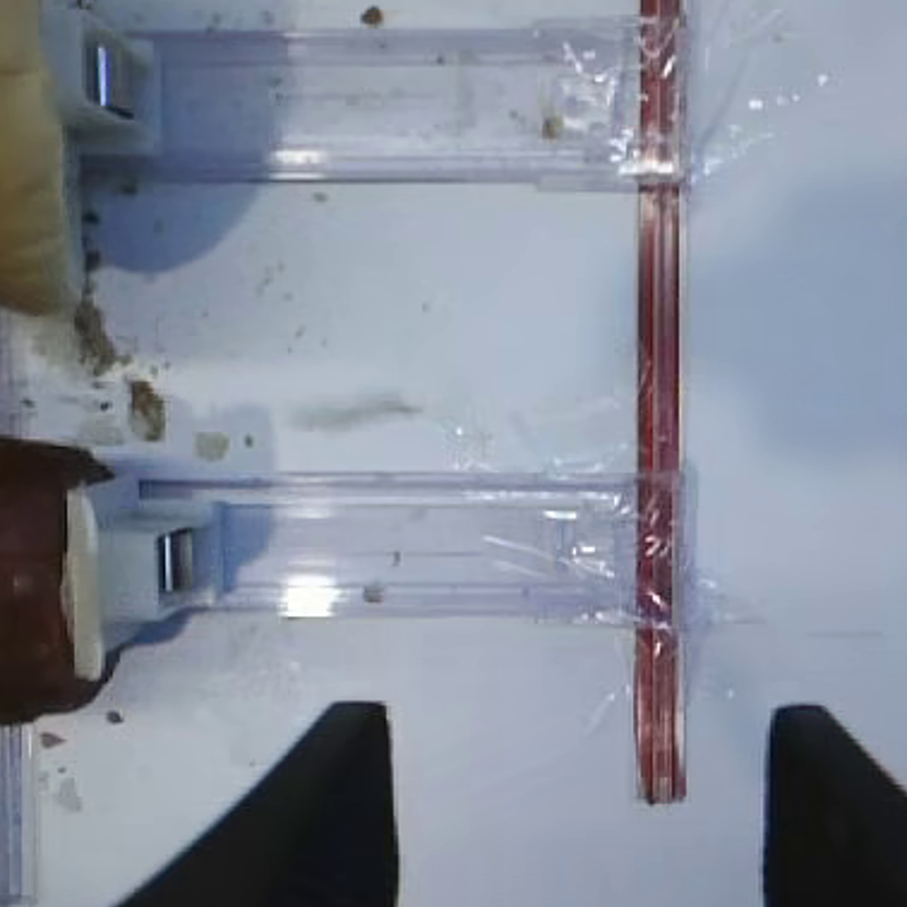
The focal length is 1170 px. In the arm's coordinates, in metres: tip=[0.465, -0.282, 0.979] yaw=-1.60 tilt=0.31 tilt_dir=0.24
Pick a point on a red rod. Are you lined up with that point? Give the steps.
Red rod: pixel (658, 653)
Spot straight below the gripper: (634, 553)
Gap right in the picture ~ 0.007 m
Gap up in the picture ~ -0.026 m
Picture right, in the arm's axes = (cos(yaw), sin(yaw)) = (cos(-1.60), sin(-1.60)) = (-0.029, -1.000)
Picture up, in the arm's axes = (-sin(yaw), cos(yaw)) = (1.000, -0.029)
Move = gap right * picture right + gap up * picture up = 0.007 * (-0.029, -1.000) + (-0.026) * (1.000, -0.029) = (-0.026, -0.006) m
Goal = tip + move = (0.465, -0.282) + (-0.026, -0.006) = (0.439, -0.288) m
Distance to move = sqrt((-0.026)**2 + (-0.006)**2) = 0.027 m
Lined up (within 0.02 m)? 0.027 >= 0.02, so no
